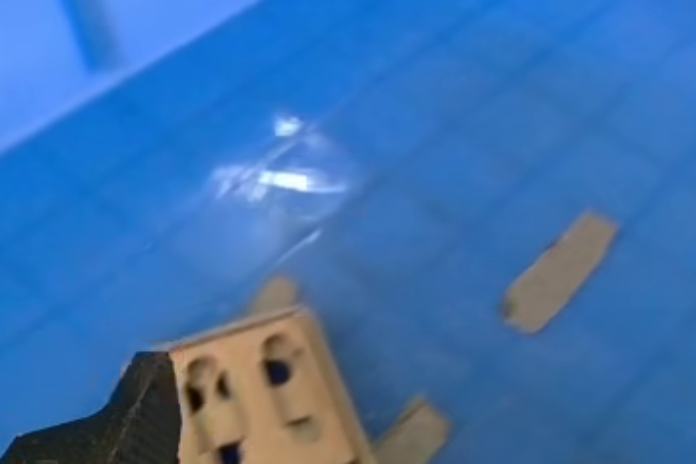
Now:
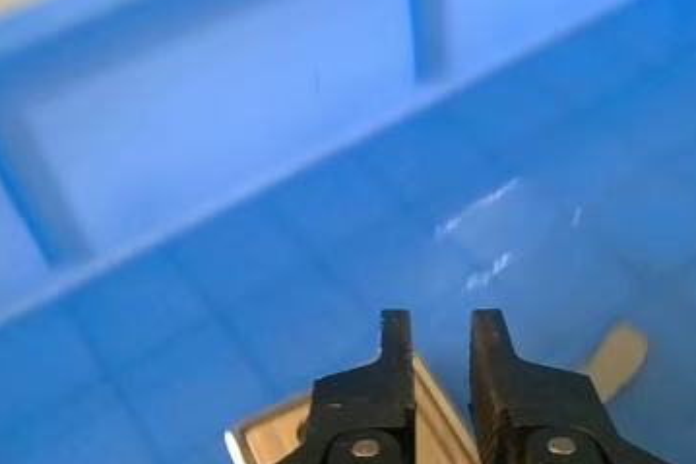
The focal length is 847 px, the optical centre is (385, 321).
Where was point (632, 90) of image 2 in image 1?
[297, 63]
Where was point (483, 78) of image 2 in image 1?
[159, 64]
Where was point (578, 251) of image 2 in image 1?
[242, 213]
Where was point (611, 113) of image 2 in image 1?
[277, 86]
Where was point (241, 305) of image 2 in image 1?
out of view
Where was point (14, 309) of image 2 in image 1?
out of view
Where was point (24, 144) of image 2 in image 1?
out of view
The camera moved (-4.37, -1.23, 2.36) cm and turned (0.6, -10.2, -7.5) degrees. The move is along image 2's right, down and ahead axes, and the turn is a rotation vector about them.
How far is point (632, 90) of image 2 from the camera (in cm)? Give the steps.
In image 1: (297, 63)
Lens distortion: small
Corrected for the turn = (297, 63) rotated by (-0.6, 10.2, 7.5) degrees = (482, 73)
Disparity in x = 482 - 632 = -150 px
Pixels from centre = 482 - 385 = 97 px
Depth = (focal length * move right - pixels from centre * move ahead) / disparity = (847 * (-4.37) - 97 * 2.36) / (-150) = (-3701.39 - 228.92) / (-150) = -3930.31 / (-150) = 26.2 cm
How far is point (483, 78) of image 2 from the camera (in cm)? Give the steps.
In image 1: (159, 64)
Lens distortion: small
Corrected for the turn = (159, 64) rotated by (-0.6, 10.2, 7.5) degrees = (348, 64)
Disparity in x = 348 - 483 = -135 px
Pixels from centre = 348 - 385 = -37 px
Depth = (focal length * move right - pixels from centre * move ahead) / disparity = (847 * (-4.37) - (-37) * 2.36) / (-135) = (-3701.39 - (-87.32)) / (-135) = -3614.07 / (-135) = 26.8 cm
